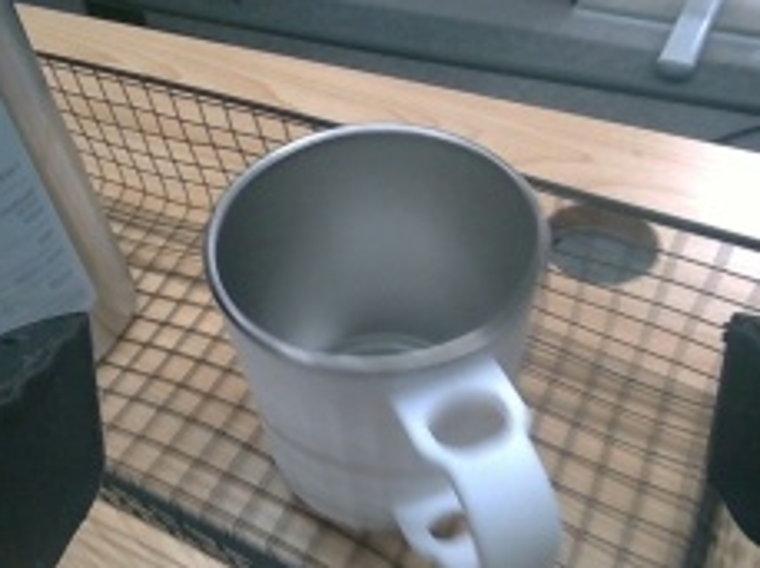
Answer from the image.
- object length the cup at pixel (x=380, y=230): 11.6 cm
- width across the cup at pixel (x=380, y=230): 6.8 cm
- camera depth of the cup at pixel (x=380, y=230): 23.2 cm
